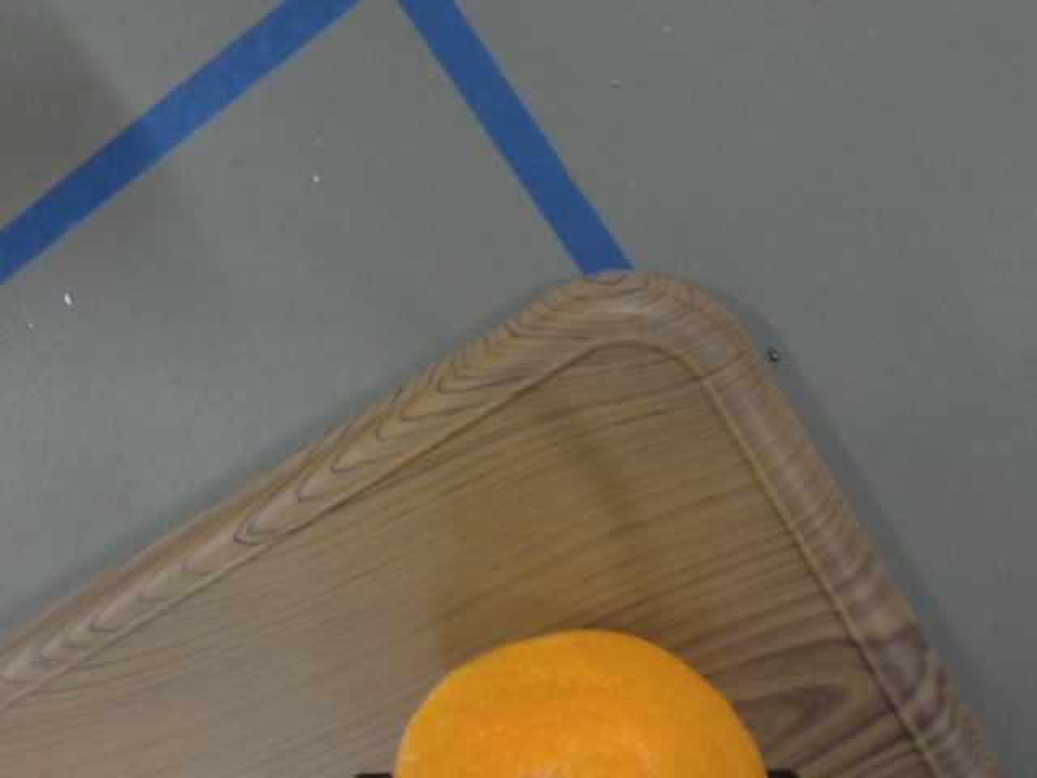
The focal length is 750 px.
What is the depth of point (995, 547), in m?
0.17
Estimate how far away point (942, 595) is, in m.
0.17
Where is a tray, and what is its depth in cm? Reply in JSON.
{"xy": [603, 465], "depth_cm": 15.9}
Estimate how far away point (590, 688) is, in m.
0.13
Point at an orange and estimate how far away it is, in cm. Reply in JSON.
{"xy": [580, 704], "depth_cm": 13.1}
